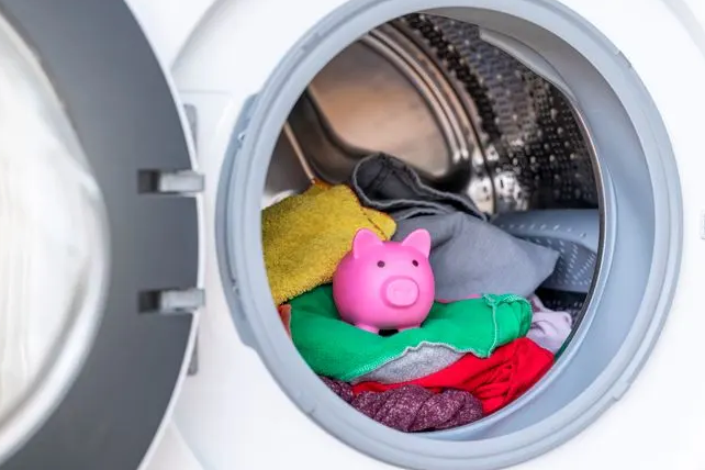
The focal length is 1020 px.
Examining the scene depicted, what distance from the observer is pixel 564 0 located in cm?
102

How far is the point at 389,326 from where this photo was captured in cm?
118

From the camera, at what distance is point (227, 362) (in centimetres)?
90

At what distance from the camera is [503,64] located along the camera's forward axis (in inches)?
59.9

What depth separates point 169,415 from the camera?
824 millimetres

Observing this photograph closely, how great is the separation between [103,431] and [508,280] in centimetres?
68

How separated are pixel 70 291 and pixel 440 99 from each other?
3.04 ft

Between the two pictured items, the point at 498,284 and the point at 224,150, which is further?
the point at 498,284

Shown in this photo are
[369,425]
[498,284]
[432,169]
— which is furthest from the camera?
[432,169]

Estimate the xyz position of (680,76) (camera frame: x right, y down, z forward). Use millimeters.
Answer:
(343, -166, 1070)

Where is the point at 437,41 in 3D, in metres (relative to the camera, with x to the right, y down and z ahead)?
(0.13, -0.30, 1.57)

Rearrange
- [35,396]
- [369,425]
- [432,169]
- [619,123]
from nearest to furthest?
[35,396] → [369,425] → [619,123] → [432,169]

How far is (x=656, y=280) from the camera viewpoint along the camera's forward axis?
106cm

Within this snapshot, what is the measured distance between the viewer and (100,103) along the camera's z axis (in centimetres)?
79

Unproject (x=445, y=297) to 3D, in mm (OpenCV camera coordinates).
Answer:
(122, 81, 1339)

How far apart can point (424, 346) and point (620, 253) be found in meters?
0.25

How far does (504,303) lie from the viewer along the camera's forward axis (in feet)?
4.08

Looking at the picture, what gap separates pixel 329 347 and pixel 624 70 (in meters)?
0.43

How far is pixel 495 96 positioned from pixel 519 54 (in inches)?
16.0

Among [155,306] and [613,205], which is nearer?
[155,306]

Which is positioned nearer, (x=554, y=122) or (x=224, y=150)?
(x=224, y=150)

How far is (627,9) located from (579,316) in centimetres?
36

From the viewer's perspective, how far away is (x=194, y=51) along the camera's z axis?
2.93 ft
